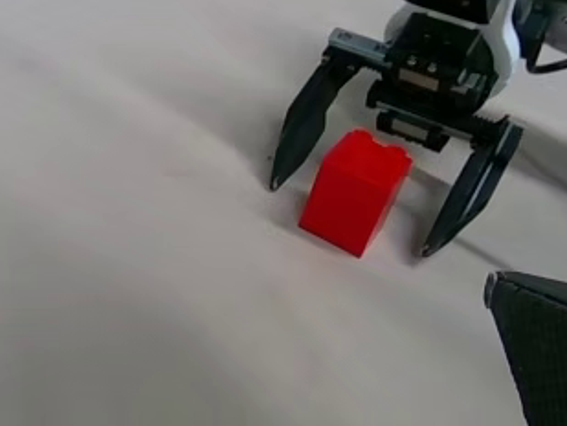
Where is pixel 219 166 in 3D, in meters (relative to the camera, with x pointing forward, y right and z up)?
(0.347, -0.031, 0.022)

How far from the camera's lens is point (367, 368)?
26.7cm

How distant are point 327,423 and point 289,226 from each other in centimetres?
10.5

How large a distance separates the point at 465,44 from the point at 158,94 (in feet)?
0.505

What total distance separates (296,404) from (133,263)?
0.279 ft

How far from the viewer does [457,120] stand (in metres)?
0.360

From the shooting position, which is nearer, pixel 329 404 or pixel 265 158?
pixel 329 404

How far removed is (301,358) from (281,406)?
2.5cm

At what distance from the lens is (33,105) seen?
34.8 cm

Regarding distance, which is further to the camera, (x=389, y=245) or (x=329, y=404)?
(x=389, y=245)

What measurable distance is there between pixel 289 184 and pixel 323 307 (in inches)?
3.21

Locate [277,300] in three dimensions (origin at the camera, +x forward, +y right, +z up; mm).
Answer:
(283, -2, -34)

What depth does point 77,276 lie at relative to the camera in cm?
26.4

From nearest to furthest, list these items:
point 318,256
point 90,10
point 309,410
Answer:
1. point 309,410
2. point 318,256
3. point 90,10

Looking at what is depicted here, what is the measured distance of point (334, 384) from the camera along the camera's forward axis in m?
0.255

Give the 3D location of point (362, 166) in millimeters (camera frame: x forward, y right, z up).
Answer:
(303, 31, 19)

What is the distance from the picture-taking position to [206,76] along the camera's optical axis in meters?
0.415

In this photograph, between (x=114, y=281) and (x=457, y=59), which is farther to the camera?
(x=457, y=59)

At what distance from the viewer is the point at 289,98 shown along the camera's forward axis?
41.9 cm

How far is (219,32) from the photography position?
0.469 m

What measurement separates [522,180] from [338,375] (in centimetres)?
20.4

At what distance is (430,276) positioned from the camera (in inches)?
12.66

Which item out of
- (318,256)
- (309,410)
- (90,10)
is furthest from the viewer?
(90,10)
